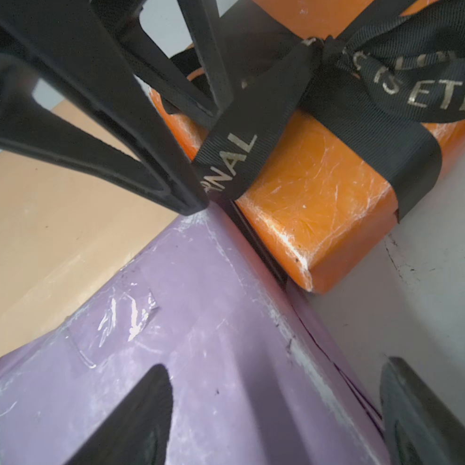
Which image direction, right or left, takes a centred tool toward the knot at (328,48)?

right

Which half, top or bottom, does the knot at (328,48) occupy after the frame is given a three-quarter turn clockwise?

top

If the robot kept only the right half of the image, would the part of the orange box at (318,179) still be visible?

yes

